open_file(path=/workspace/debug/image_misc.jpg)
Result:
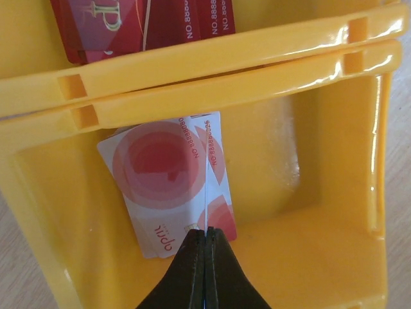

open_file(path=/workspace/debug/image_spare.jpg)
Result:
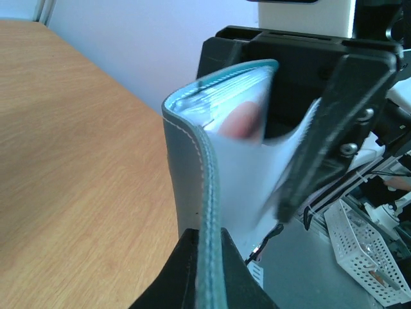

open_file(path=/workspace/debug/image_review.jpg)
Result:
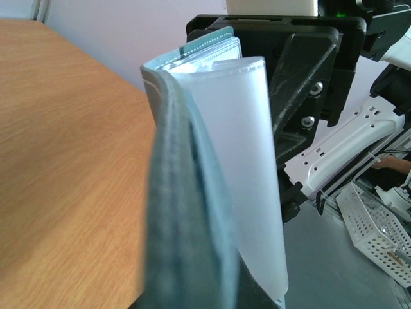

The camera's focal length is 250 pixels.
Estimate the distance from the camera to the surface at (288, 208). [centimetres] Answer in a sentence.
Looking through the camera, the surface at (288, 208) is about 43.9 cm away.
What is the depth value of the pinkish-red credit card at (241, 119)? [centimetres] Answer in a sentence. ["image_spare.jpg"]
The estimated depth of the pinkish-red credit card at (241, 119) from the camera is 11.8 cm.
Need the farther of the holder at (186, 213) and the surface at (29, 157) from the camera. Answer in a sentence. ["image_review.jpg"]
Between the holder at (186, 213) and the surface at (29, 157), the one lying at greater depth is the surface at (29, 157).
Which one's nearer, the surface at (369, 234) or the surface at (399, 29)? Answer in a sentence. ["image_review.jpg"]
From the camera's viewpoint, the closer of the surface at (369, 234) and the surface at (399, 29) is the surface at (399, 29).
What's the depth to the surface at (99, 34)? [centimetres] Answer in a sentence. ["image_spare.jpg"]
As far as I can tell, the surface at (99, 34) is 72.1 cm from the camera.
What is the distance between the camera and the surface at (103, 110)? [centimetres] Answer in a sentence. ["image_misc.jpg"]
The distance from the camera to the surface at (103, 110) is 8.1 cm.
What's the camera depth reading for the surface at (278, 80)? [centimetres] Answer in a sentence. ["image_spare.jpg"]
The estimated depth of the surface at (278, 80) from the camera is 13.8 cm.
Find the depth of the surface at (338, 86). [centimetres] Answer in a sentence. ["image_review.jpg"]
The estimated depth of the surface at (338, 86) from the camera is 13.9 cm.
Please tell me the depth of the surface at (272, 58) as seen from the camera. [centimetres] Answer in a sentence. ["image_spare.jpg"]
Seen from the camera, the surface at (272, 58) lies at a depth of 13.4 cm.
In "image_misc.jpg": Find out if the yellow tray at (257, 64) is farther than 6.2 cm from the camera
yes
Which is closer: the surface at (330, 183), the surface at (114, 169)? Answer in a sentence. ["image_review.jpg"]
Of the surface at (330, 183) and the surface at (114, 169), the camera is closer to the surface at (114, 169).
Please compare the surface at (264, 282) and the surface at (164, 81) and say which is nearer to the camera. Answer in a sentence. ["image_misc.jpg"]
In the depth comparison of the surface at (264, 282) and the surface at (164, 81), the closer one is the surface at (164, 81).
